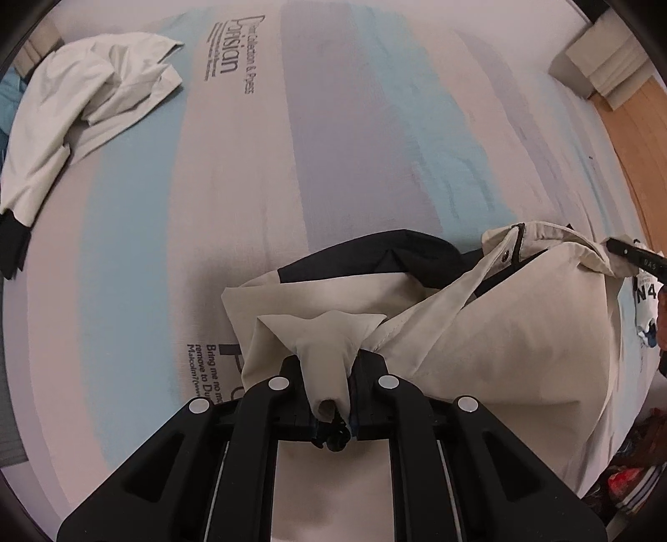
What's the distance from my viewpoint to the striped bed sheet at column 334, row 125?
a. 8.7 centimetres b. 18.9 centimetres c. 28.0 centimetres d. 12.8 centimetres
c
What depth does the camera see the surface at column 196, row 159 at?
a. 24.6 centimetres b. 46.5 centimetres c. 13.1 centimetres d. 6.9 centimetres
a
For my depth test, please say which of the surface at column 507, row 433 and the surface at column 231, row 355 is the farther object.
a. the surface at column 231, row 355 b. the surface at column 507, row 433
a
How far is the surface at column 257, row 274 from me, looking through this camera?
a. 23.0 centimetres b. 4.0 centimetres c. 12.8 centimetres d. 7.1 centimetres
a
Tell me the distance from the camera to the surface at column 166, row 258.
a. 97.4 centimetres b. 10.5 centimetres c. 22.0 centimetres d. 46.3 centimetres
c
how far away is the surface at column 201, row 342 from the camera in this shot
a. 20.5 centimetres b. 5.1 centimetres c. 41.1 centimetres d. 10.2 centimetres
a
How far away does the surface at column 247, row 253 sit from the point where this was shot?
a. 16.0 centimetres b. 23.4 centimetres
b
